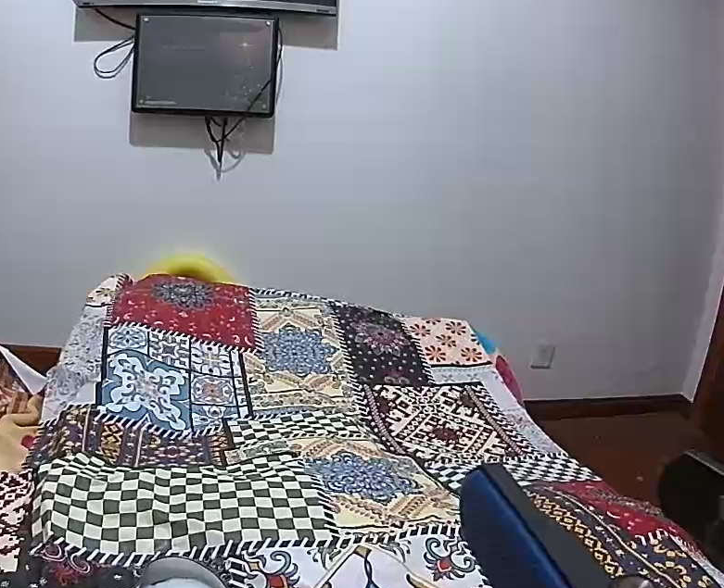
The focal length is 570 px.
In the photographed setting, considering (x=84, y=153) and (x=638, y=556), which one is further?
(x=84, y=153)

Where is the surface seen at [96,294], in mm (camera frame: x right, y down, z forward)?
(-456, 0, 913)

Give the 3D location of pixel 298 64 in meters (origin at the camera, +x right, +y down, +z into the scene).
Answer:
(-0.158, -0.664, 1.554)

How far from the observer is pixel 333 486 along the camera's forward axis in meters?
0.515

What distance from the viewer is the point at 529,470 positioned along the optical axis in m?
0.713

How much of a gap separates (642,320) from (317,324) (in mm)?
1676

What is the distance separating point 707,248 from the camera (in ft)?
6.977

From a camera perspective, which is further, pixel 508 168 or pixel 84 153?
pixel 508 168

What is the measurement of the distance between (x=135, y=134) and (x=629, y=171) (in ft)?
5.589

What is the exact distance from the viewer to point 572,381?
2111mm

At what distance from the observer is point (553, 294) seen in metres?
1.975

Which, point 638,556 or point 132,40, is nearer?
point 638,556

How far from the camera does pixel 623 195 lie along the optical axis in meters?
1.943

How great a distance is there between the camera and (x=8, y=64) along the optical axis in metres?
1.334

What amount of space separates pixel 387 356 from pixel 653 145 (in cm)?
160.0

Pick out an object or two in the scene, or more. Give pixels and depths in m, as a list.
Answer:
- patchwork bedspread (312,450): 0.622 m

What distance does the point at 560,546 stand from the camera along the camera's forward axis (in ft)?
0.283

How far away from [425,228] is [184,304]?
1.032 m
